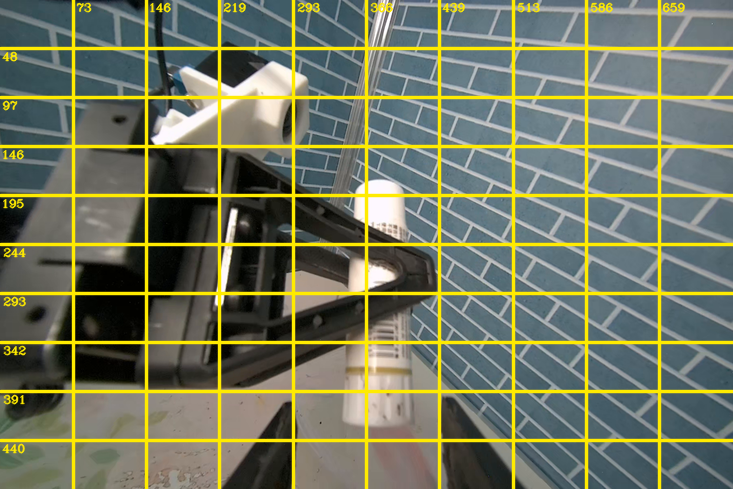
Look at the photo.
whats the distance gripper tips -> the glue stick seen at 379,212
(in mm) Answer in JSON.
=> {"result_mm": 71}
